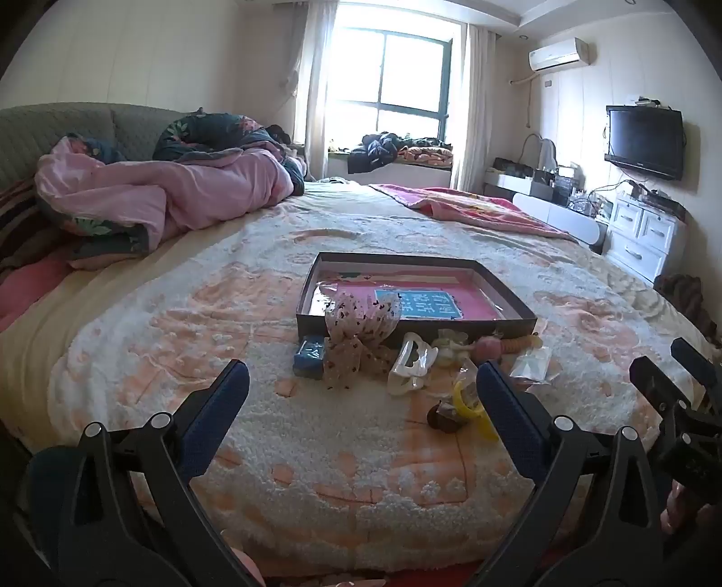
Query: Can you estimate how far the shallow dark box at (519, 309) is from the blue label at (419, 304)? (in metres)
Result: 0.150 metres.
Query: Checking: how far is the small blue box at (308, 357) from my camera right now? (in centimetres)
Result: 25.0 centimetres.
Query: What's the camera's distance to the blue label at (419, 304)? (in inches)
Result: 15.9 inches.
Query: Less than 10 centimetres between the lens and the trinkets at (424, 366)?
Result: No.
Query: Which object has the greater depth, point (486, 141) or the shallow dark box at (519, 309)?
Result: Point (486, 141).
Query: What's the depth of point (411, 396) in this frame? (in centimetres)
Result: 24.2 centimetres.
